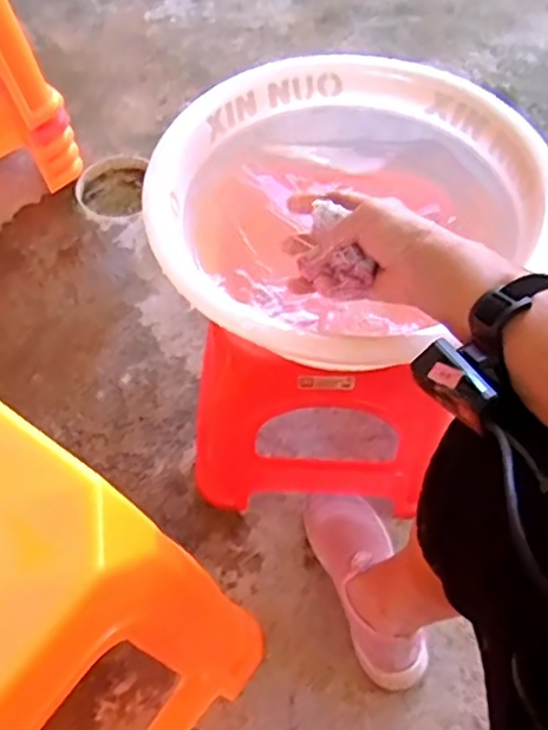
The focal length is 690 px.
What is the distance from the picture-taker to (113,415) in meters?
1.007

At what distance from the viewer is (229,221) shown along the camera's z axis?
2.328 ft

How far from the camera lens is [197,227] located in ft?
2.254

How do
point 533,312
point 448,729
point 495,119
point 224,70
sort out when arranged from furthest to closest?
point 224,70 > point 448,729 > point 495,119 > point 533,312

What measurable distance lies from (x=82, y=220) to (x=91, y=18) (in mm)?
565

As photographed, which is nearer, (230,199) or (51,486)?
(51,486)

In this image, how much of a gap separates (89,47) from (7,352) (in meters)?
0.727

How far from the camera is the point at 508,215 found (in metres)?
0.691

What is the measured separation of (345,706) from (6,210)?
968 mm

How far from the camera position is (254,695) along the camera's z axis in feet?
2.655

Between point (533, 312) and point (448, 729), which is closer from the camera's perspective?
point (533, 312)

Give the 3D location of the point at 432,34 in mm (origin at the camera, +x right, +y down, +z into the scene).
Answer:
(341, -710, 1480)

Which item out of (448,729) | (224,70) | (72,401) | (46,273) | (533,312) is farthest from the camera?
(224,70)

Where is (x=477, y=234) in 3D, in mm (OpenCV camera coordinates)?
(217, -139, 733)

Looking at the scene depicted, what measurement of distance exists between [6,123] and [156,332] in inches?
15.97

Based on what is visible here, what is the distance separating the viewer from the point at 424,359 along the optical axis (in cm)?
46.8

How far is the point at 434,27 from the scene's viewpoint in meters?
1.488

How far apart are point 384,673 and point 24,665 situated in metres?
0.507

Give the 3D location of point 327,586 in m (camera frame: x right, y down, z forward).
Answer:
(0.068, 0.282, 0.877)

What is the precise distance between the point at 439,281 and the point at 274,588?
1.742 feet

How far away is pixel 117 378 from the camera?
103.6 centimetres

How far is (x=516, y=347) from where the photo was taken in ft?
1.399

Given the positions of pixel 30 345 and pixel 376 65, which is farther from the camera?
pixel 30 345
